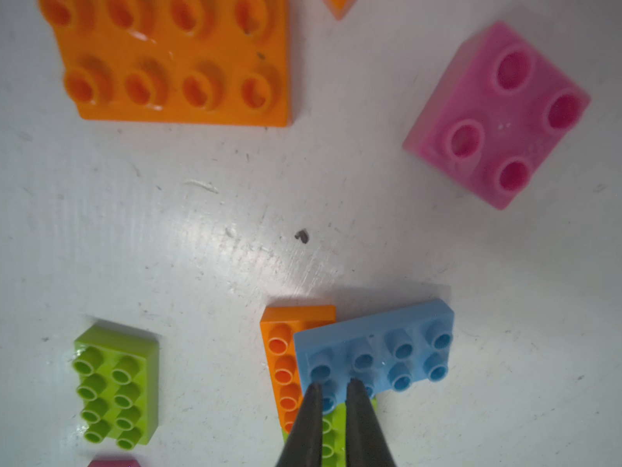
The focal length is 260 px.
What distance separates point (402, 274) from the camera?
4.33 inches

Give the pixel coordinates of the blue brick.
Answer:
[376,351]

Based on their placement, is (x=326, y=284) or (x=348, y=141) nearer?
(x=348, y=141)

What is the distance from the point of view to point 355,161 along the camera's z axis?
0.305 feet

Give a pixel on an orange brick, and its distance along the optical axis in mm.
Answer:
[283, 364], 112 mm

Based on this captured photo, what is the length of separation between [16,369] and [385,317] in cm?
19.0

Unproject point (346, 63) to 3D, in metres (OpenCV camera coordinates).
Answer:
(0.011, -0.049, 0.082)

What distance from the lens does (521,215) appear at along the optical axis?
0.330 feet

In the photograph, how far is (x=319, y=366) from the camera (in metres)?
0.101

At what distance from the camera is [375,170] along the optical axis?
0.094 metres

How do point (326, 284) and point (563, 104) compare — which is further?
point (326, 284)

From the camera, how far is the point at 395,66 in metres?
0.082

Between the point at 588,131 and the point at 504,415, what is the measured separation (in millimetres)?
133

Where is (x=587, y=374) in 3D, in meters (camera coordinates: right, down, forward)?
(0.134, 0.064, 0.130)

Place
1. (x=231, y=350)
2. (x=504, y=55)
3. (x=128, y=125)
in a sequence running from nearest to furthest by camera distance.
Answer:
1. (x=504, y=55)
2. (x=128, y=125)
3. (x=231, y=350)

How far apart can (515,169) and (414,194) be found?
0.029m

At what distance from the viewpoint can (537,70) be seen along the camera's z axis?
6.9cm

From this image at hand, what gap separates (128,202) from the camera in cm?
9.8

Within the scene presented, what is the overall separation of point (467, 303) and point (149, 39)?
0.143m
